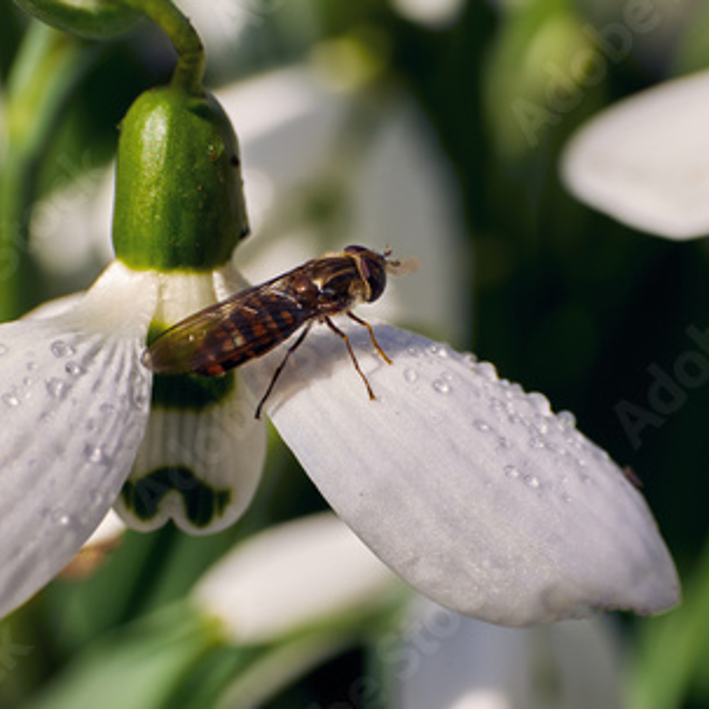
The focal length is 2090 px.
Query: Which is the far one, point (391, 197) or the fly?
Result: Point (391, 197)
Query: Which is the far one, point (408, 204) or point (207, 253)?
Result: Point (408, 204)
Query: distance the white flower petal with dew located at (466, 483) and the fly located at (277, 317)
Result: ~0.010 metres
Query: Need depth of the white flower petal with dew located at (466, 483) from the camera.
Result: ~0.069 metres
